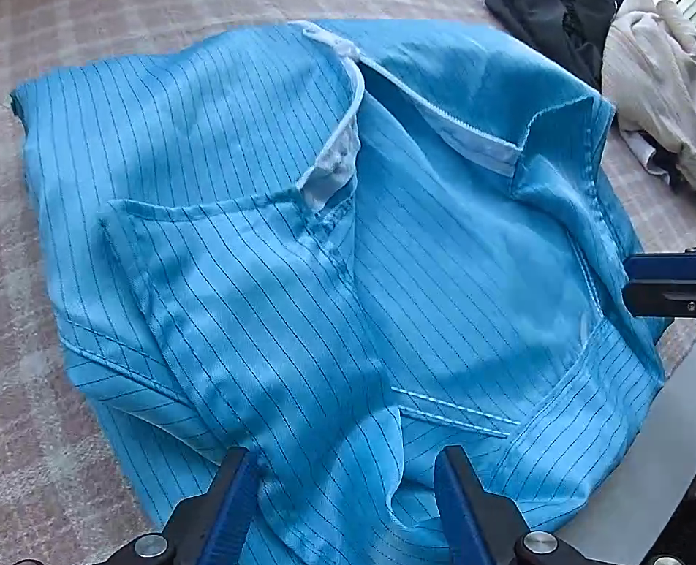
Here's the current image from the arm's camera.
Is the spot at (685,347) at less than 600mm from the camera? yes
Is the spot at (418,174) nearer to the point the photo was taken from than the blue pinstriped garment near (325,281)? no
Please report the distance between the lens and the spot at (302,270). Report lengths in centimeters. 14.2cm
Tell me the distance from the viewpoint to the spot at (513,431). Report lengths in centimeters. 15.7cm
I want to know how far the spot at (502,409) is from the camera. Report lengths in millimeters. 161mm
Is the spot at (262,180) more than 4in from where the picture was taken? yes
